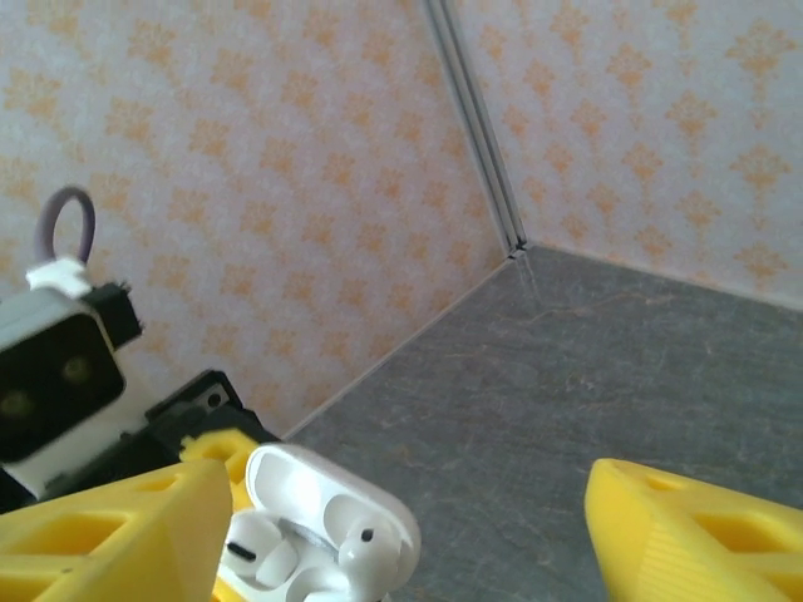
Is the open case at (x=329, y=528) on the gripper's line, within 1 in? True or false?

False

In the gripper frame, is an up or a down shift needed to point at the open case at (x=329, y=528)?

Down

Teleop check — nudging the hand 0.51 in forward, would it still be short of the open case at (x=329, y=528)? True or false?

True

